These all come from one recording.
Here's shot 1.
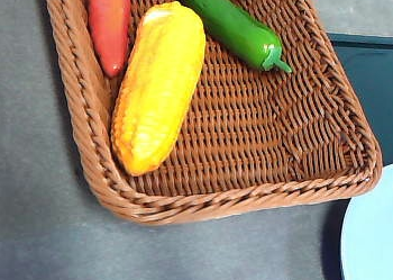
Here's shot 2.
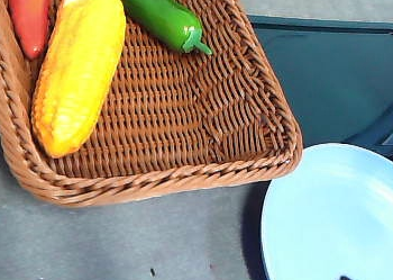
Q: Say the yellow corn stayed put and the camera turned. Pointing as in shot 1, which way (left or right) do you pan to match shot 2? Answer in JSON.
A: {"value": "right"}
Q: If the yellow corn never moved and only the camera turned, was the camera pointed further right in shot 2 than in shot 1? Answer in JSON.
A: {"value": "yes"}
